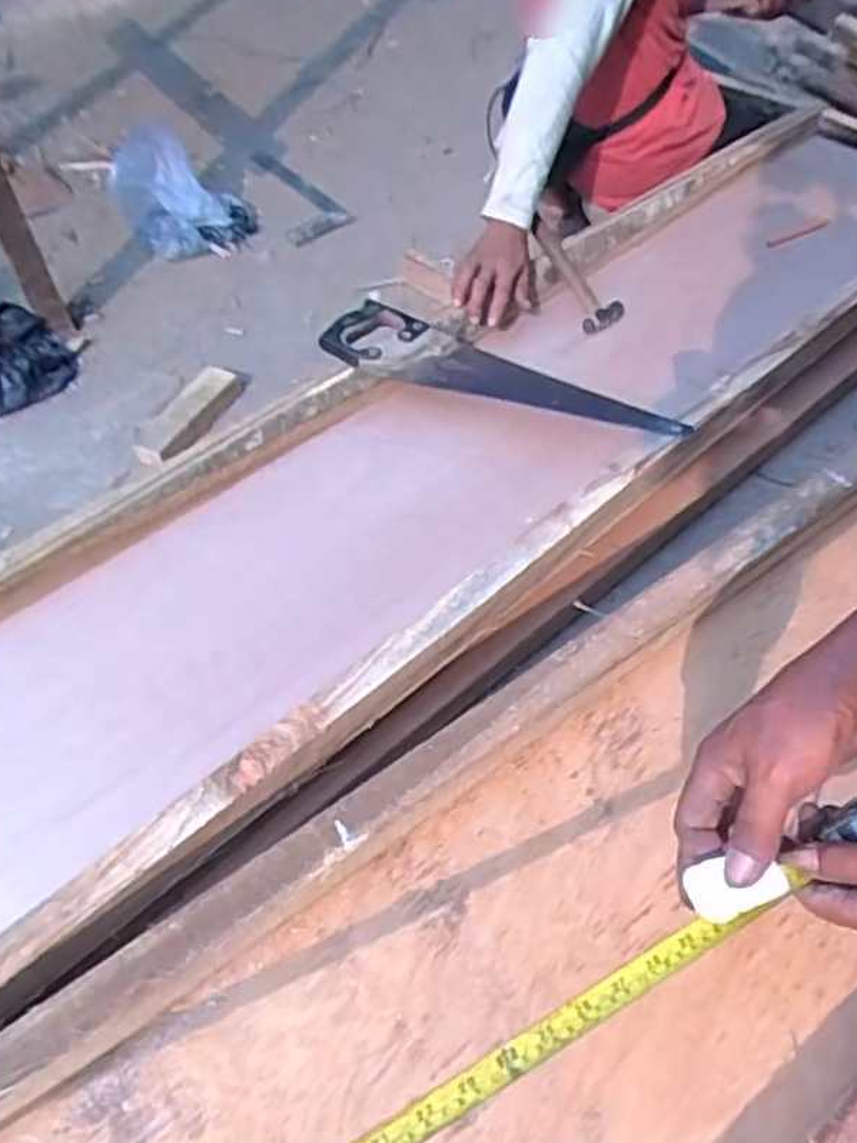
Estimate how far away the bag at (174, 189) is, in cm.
163.9
